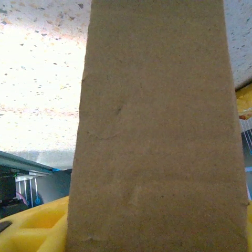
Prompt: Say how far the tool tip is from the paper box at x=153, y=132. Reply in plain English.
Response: About 47 mm.

